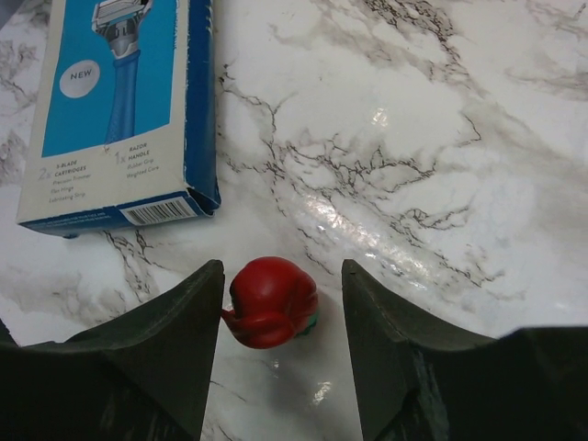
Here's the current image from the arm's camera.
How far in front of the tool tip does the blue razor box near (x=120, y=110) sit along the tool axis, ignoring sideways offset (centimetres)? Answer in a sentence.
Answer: Measured along the approach axis, the fingertips are short of the blue razor box near (x=120, y=110) by 10.5 cm.
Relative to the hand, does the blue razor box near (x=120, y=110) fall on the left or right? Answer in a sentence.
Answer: Compared with the jaws, the blue razor box near (x=120, y=110) is off to the left.
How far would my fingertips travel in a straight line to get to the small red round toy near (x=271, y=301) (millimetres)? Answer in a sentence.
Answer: Right now, the small red round toy near (x=271, y=301) is 23 mm from the gripper tips.
